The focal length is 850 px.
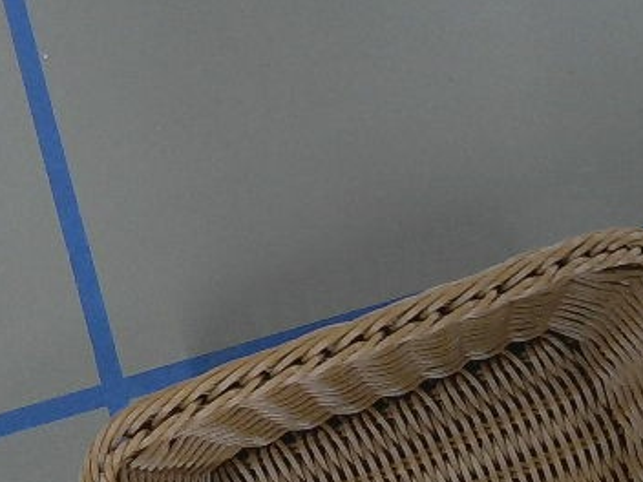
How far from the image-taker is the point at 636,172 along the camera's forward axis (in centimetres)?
38.7

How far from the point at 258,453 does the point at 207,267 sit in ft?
0.286

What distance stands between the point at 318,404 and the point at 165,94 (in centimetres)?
16.4

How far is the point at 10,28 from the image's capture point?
0.408 m

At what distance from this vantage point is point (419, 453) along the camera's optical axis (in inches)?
14.06

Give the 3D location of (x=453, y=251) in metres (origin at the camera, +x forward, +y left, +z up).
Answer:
(0.384, -0.060, -0.005)

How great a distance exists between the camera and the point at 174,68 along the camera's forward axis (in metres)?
0.402

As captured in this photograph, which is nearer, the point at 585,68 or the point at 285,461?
the point at 285,461

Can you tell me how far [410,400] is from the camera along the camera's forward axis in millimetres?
364

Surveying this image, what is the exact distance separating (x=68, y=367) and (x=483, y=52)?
240mm

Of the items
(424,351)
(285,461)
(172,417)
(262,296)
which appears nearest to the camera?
(172,417)

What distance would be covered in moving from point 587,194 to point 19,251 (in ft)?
0.859

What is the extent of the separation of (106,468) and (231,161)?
0.498 ft

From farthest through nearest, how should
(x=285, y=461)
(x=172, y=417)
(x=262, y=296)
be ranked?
(x=262, y=296)
(x=285, y=461)
(x=172, y=417)

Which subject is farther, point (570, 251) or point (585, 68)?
point (585, 68)

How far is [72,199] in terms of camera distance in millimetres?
395

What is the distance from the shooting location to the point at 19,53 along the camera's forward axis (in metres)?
0.406

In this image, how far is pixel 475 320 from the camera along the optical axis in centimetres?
33.0

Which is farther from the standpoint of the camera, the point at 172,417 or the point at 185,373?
the point at 185,373

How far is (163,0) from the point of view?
1.334 ft

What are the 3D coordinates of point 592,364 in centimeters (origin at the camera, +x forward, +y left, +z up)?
(35.9, -11.5, -5.2)

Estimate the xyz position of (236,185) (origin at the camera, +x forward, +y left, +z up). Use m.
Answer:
(0.393, 0.039, 0.026)

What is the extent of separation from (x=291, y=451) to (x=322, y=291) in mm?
73
